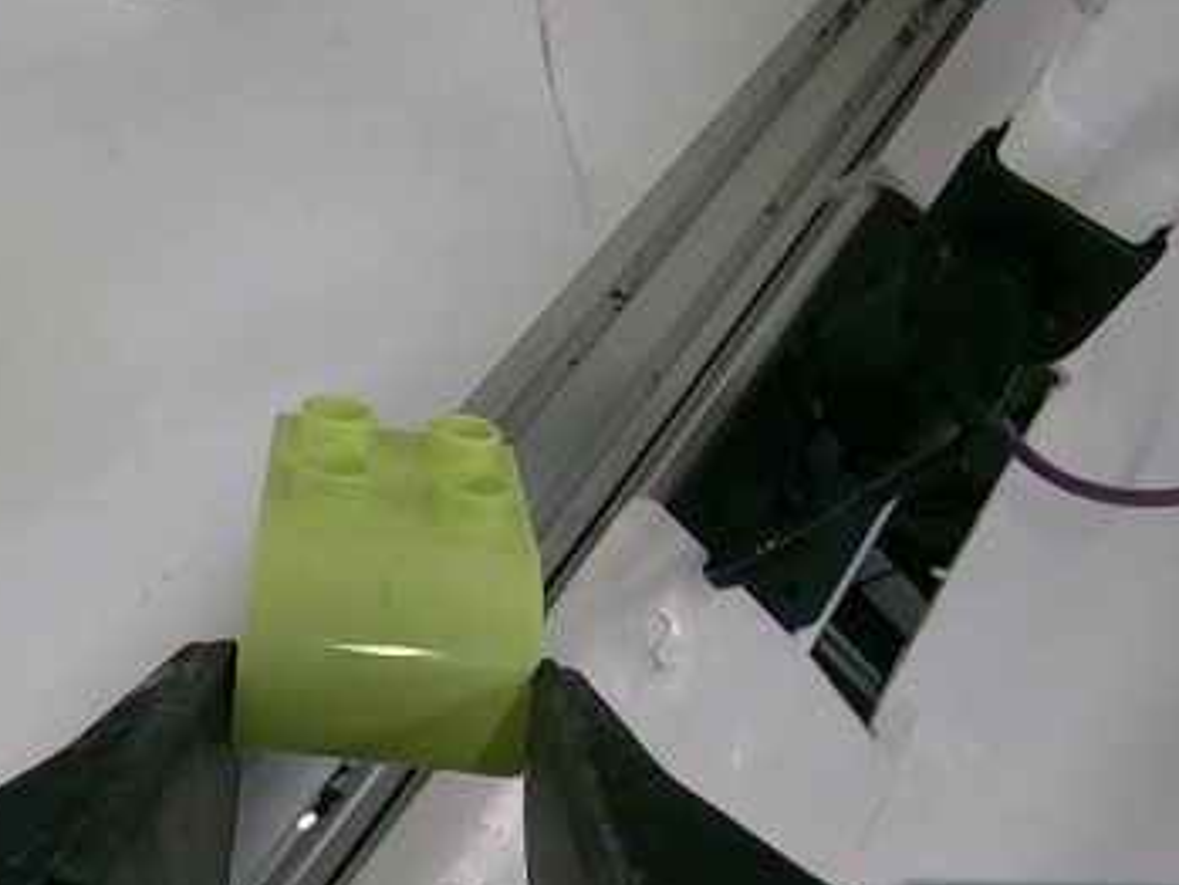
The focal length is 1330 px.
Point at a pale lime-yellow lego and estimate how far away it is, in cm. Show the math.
Position in the image: (390, 646)
Edge pixels: (256, 565), (543, 607)
Apparent size = √((543 - 256)² + (607 - 565)²) = 290 px
Physical size ≈ 3.1 cm
Depth = focal length · physical size / apparent size = 1330 · 3.1 / 290 = 14.2 cm
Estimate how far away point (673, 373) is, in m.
0.500
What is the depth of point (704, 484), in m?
0.474
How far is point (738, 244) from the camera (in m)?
0.544
